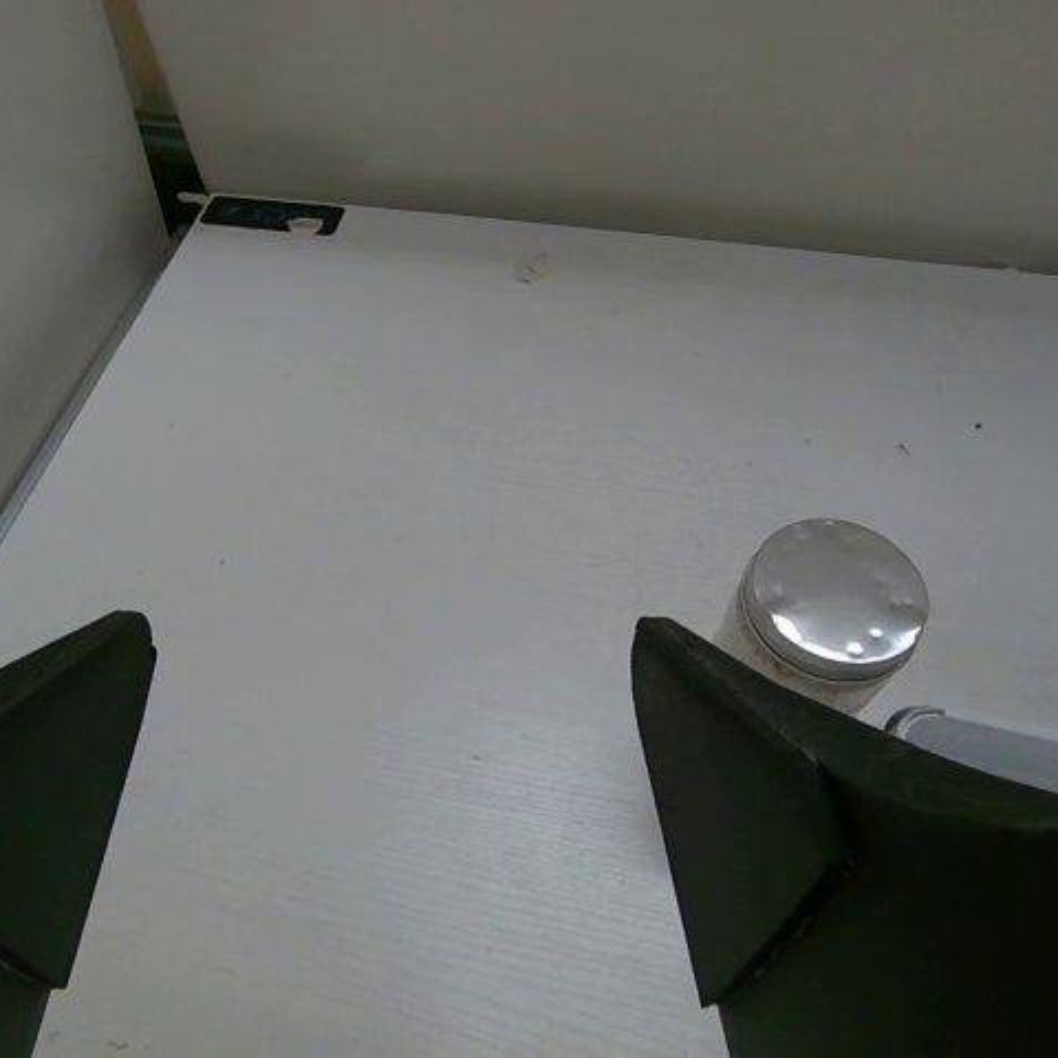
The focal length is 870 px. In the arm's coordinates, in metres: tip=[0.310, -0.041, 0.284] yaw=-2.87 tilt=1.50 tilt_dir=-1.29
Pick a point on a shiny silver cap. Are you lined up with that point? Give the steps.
Shiny silver cap: pixel (834, 596)
Where the gripper would land, going straight down: (433, 940)
Offset right in the picture ≈ 0.138 m
Offset up in the picture ≈ 0.078 m
Picture right, in the arm's axes = (cos(yaw), sin(yaw)) = (cos(-2.87), sin(-2.87)) = (-0.963, -0.268)
Picture up, in the arm's axes = (-sin(yaw), cos(yaw)) = (0.268, -0.963)
Move = offset right × picture right + offset up × picture up = 0.138 × (-0.963, -0.268) + 0.078 × (0.268, -0.963) = (-0.112, -0.112) m
Goal = tip + move = (0.310, -0.041) + (-0.112, -0.112) = (0.198, -0.153) m
Distance to move = √((-0.112)² + (-0.112)²) = 0.158 m
Lined up (within 0.02 m)? 0.158 ≥ 0.02, so no
